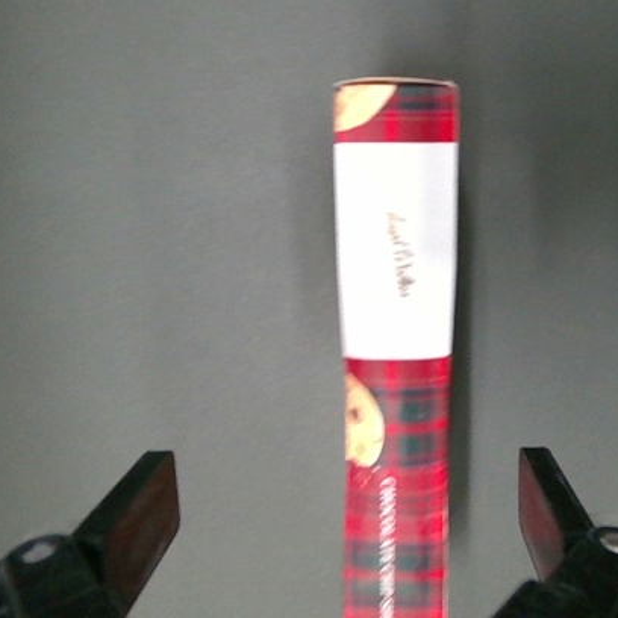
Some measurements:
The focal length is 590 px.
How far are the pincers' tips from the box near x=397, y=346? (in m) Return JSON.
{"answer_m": 0.045}
